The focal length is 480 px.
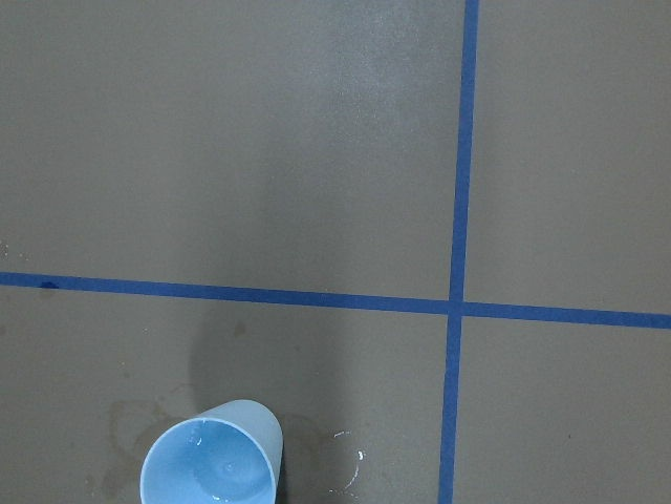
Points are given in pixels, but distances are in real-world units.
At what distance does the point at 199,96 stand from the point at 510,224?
24.7 centimetres

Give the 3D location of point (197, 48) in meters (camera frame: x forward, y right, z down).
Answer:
(0.366, -0.105, -0.152)

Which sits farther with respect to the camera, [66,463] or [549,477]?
[66,463]

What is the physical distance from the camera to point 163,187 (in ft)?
1.190

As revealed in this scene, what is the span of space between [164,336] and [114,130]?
160 mm

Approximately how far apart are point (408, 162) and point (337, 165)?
0.170 ft

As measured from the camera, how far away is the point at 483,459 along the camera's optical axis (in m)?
0.338

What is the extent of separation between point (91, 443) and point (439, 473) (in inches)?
10.03

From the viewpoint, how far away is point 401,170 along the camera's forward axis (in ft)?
1.152

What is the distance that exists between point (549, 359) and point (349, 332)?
0.141 meters

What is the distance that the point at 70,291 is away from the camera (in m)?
0.364

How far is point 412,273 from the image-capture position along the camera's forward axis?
0.347 metres

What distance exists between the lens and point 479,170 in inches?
13.67

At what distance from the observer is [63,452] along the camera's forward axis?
35.9 cm

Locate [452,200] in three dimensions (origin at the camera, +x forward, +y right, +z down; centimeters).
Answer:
(34.8, 8.4, -3.6)

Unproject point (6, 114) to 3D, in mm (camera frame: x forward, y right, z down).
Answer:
(374, -256, -105)

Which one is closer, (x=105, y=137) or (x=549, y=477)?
(x=549, y=477)

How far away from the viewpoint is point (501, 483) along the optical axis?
1.104ft

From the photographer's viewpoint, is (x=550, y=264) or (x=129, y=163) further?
(x=129, y=163)

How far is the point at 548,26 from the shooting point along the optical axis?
0.349m

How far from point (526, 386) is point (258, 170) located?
0.809 feet
